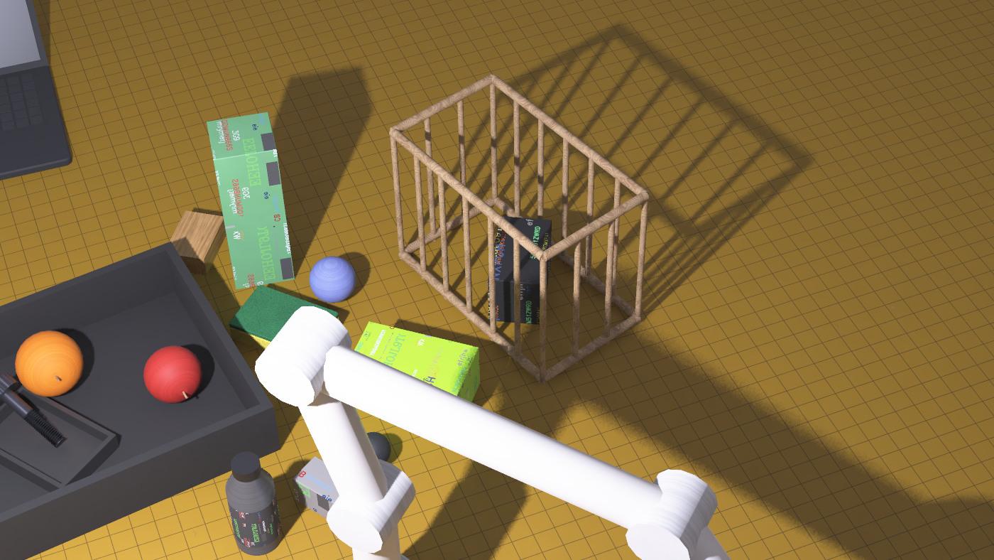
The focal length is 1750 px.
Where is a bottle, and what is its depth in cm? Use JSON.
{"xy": [253, 506], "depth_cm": 181.8}
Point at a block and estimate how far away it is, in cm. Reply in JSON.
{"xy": [199, 240], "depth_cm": 217.7}
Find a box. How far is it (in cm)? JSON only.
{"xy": [528, 270], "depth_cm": 207.3}
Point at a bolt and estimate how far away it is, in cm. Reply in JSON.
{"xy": [27, 411], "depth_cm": 197.2}
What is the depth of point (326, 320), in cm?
159.3
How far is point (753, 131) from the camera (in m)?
2.349
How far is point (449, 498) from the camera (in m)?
1.929
